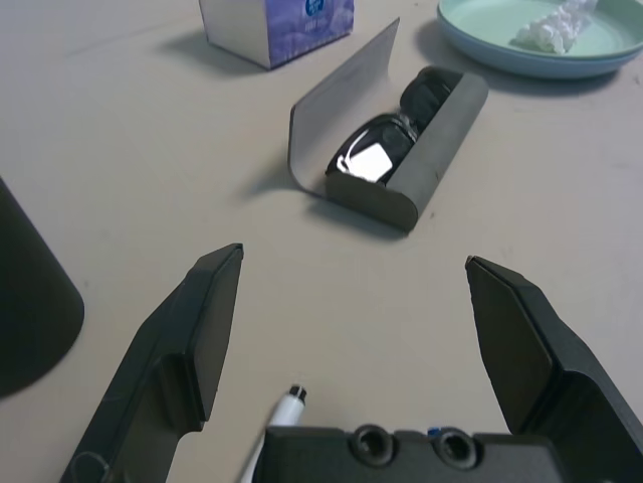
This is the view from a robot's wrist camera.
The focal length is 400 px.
| pixel (565, 156) vs pixel (314, 47) nearer camera | pixel (565, 156) |
| pixel (5, 123) vs pixel (514, 301) nearer camera | pixel (514, 301) |
| pixel (59, 442) vs pixel (618, 408) nearer camera | pixel (618, 408) |
| pixel (45, 133) camera range | 30.9 centimetres |
| pixel (514, 301) / pixel (618, 408) distance | 3.1 centimetres |
| pixel (314, 47) → pixel (45, 133) length | 25.1 centimetres |
| est. distance pixel (59, 442) to pixel (565, 156) | 34.5 centimetres |
